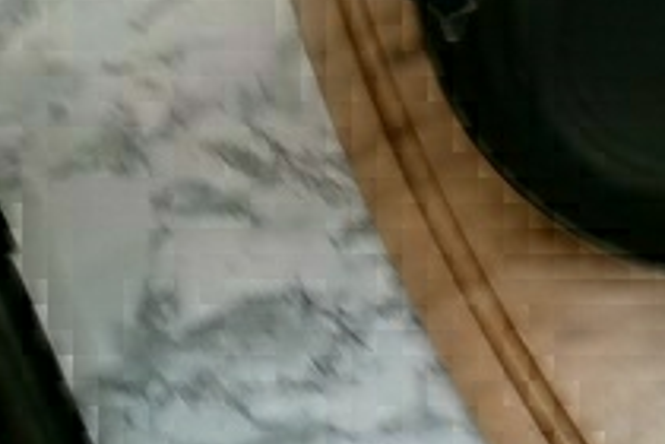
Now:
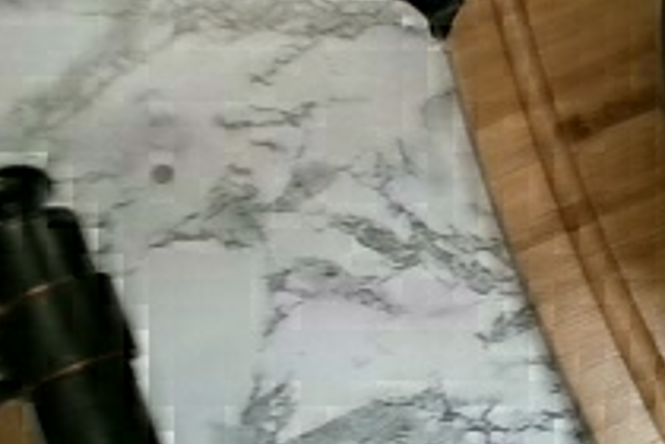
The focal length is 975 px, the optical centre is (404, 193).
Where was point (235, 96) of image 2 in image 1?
[118, 44]
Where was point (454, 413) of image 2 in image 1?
[313, 306]
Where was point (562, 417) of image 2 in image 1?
[401, 305]
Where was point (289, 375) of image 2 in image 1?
[175, 280]
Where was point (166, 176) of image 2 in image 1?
[62, 115]
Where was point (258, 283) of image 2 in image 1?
[145, 203]
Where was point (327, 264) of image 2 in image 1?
[203, 185]
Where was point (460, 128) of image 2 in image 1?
[306, 63]
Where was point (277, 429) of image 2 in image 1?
[167, 327]
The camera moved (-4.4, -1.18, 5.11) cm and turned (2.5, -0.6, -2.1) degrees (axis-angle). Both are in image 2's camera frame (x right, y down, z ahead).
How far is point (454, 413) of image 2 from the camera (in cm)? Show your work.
In image 1: (313, 306)
Lens distortion: small
Corrected for the turn = (313, 306) rotated by (-2.5, 0.6, 2.1) degrees = (318, 346)
Disparity in x = 318 − 454 = -136 px
Pixels from centre = 318 − 404 = -86 px
Depth = (focal length × move right − pixels from centre × move ahead) / disparity = (975 × (-4.4) − (-86) × 5.11) / (-136) = (-4290 − (-439.46)) / (-136) = -3850.54 / (-136) = 28.3 cm
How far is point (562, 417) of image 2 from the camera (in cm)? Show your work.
In image 1: (401, 305)
Lens distortion: small
Corrected for the turn = (401, 305) rotated by (-2.5, 0.6, 2.1) degrees = (406, 348)
Disparity in x = 406 − 562 = -156 px
Pixels from centre = 406 − 404 = 2 px
Depth = (focal length × move right − pixels from centre × move ahead) / disparity = (975 × (-4.4) − 2 × 5.11) / (-156) = (-4290 − 10.22) / (-156) = -4300.22 / (-156) = 27.6 cm
